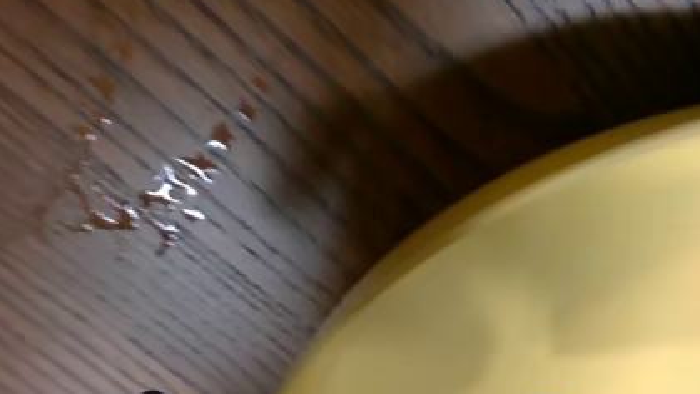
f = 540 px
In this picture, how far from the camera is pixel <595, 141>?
103 mm.
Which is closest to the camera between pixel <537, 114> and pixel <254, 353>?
Pixel <537, 114>.
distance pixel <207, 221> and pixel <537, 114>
75 mm.
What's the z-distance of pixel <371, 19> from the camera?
105 mm.
